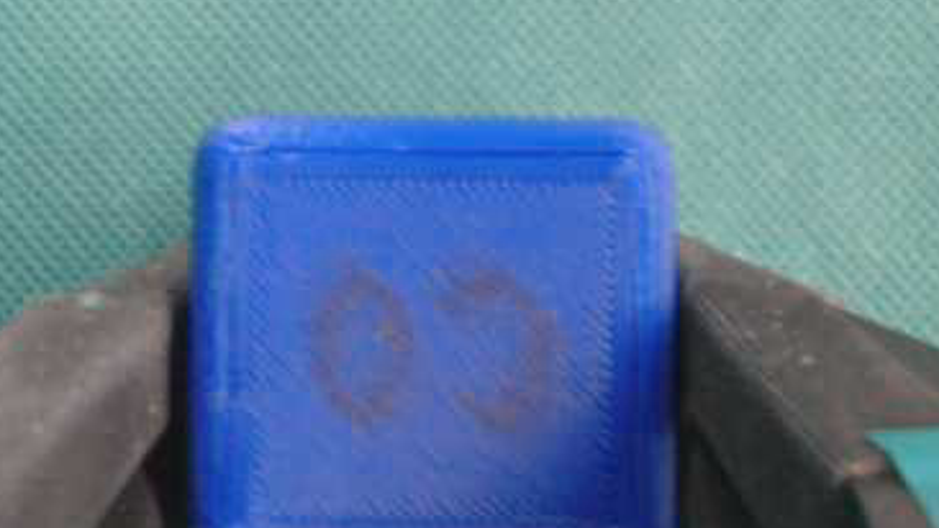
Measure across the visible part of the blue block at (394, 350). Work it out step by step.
Actual span ≈ 3.9 cm
Edge pixels: (191, 349), (673, 352)
Apparent span = sqrt((673 - 191)^2 + (352 - 349)^2) = 482 px
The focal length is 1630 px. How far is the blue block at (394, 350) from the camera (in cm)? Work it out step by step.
Depth = focal length * actual span / apparent span = 1630 * 3.9 / 482 = 13.2 cm
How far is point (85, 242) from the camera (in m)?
0.171
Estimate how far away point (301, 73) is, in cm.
17.3
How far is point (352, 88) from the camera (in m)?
0.173
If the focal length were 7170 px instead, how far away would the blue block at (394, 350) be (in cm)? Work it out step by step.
Depth = focal length * actual span / apparent span = 7170 * 3.9 / 482 = 58.0 cm
